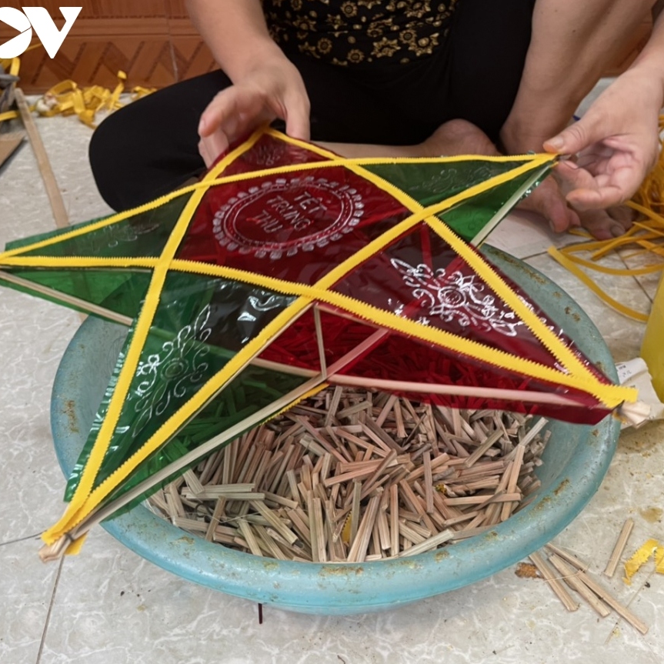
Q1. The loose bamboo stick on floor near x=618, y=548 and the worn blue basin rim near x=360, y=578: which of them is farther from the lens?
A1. That's the loose bamboo stick on floor.

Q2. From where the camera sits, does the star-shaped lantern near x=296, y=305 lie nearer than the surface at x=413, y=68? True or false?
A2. true

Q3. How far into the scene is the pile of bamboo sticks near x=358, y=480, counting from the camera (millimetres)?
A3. It's 889 mm away.

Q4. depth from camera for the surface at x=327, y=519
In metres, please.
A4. About 0.857 m.

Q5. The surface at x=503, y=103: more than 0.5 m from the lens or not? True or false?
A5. true

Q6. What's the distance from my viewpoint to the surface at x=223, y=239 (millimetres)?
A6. 778 mm.

